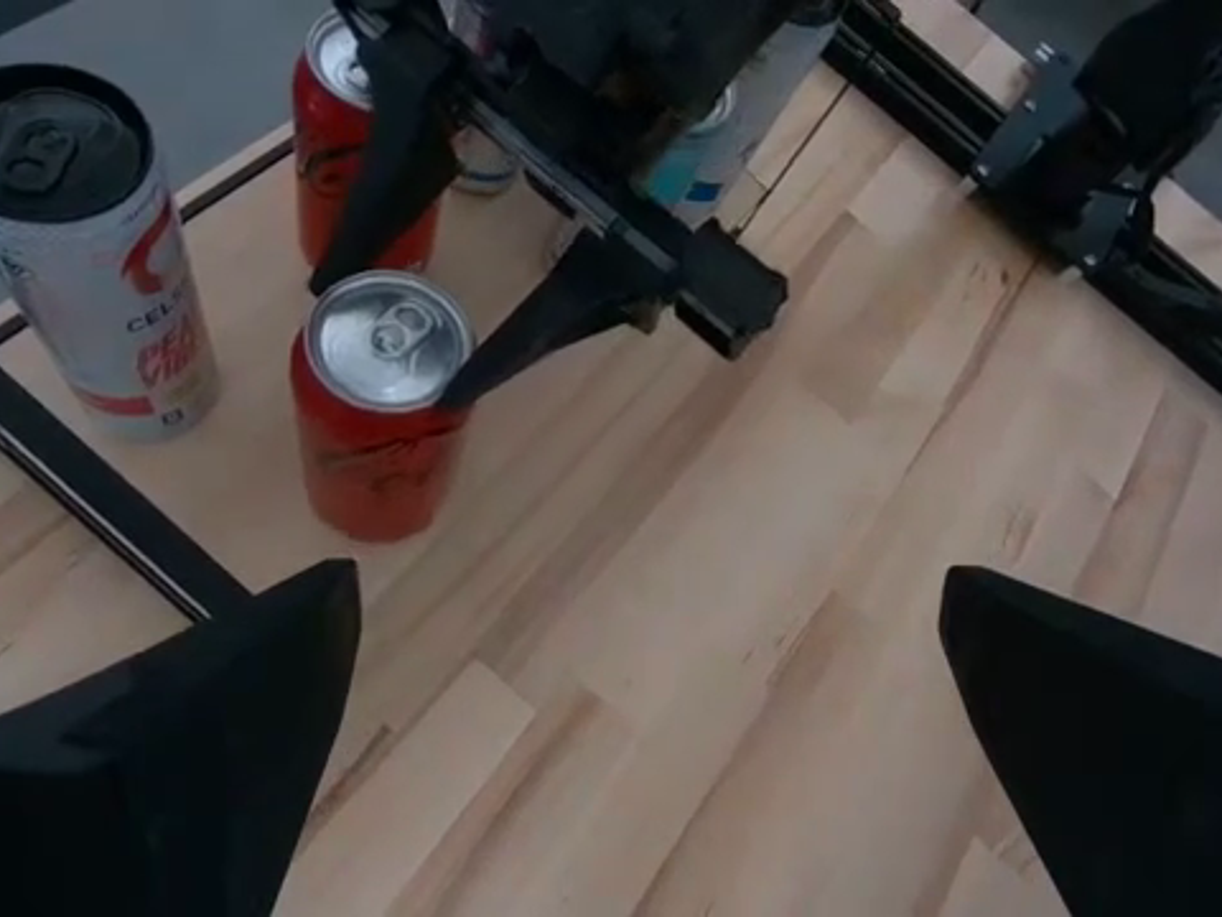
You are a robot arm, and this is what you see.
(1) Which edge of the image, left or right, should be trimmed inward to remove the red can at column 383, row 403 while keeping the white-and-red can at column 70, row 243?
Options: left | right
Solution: right
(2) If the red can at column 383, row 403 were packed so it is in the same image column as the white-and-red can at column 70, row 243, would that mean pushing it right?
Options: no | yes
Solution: no
